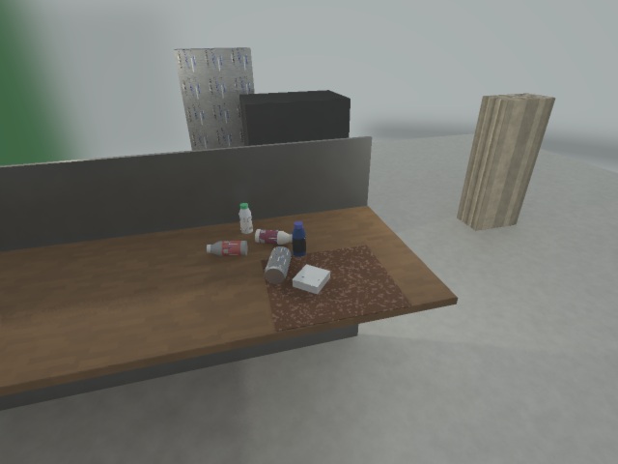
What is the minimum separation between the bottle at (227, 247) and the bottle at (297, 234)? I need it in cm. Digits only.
16.0
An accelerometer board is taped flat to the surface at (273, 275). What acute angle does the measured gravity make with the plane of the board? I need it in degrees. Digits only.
0
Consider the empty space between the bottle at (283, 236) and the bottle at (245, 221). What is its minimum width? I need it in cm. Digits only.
6.0
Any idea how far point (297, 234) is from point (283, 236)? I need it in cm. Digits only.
10.4
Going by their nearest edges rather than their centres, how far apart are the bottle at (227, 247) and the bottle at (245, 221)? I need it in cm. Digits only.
12.2
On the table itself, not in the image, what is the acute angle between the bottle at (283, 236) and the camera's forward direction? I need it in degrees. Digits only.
79
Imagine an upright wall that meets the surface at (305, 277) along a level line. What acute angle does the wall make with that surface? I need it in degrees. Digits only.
88
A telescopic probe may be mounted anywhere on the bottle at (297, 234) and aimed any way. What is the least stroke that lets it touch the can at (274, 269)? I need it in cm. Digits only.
4.3
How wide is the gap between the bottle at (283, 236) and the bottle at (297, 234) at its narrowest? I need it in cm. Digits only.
2.9
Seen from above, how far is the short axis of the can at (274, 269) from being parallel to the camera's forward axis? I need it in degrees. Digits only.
84
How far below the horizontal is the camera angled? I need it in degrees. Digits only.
29
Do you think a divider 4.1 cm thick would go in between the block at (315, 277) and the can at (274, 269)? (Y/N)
N
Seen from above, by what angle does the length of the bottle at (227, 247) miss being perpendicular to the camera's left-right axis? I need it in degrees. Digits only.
90
